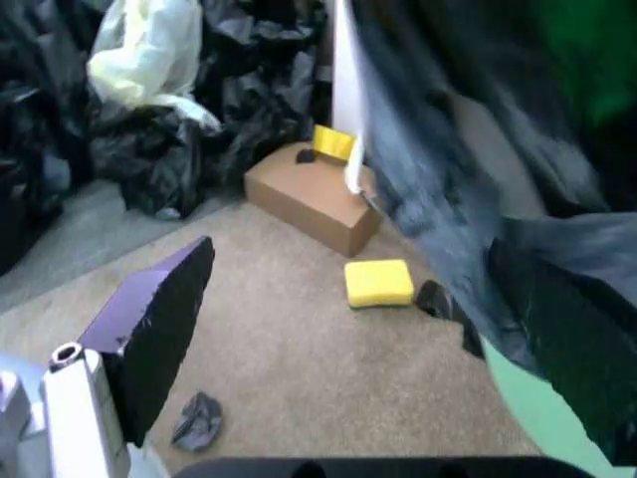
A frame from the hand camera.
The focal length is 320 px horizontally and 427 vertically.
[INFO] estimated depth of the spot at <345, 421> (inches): 17.0
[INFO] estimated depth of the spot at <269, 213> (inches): 29.2
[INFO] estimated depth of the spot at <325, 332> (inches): 20.8
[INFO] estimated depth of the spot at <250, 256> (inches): 25.6
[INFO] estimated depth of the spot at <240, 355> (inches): 19.7
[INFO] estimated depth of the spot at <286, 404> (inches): 17.6
